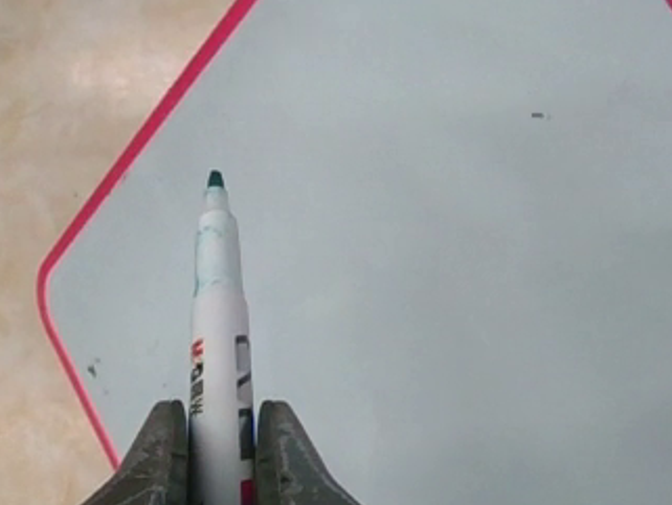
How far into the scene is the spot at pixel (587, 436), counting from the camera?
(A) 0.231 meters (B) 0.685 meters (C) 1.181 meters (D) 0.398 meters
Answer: (A)
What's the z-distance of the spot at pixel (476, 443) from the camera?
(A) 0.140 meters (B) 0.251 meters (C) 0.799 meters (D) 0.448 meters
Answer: (B)
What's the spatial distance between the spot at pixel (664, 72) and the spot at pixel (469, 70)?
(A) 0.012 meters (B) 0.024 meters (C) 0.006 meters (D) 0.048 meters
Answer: (D)
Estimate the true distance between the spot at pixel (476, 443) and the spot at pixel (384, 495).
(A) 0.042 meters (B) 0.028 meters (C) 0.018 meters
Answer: (A)
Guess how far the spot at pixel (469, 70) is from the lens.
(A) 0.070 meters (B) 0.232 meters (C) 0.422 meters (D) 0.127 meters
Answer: (B)
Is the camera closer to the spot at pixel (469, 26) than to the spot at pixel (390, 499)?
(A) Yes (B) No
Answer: (A)
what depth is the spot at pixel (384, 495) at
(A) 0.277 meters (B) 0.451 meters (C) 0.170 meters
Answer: (A)
